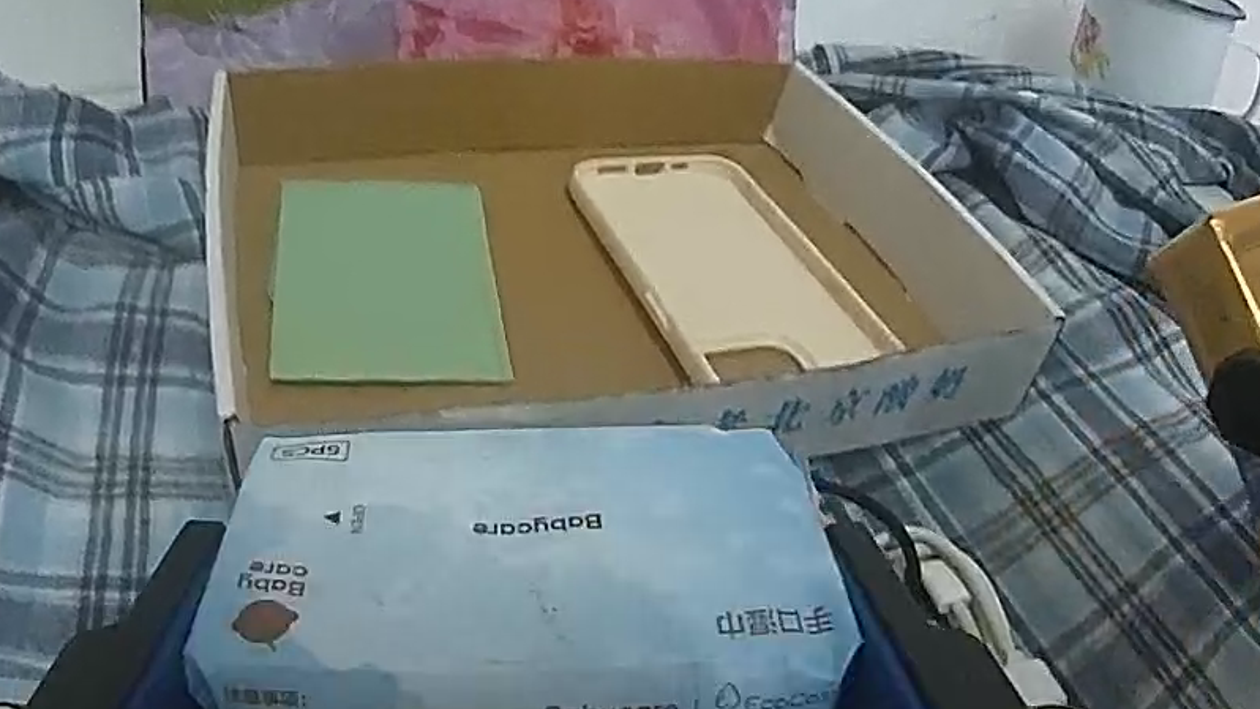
The span of the green card from edge to edge is 7cm.
From the lens, the light blue Babycare tissue pack is about 10cm away.
Depth comparison of the green card and the box at 783,138: the farther is the box.
As the crow flies, the beige phone case at 697,237 to the green card at 381,273 is 11cm.
The camera sees the beige phone case at 697,237 at a depth of 34cm.
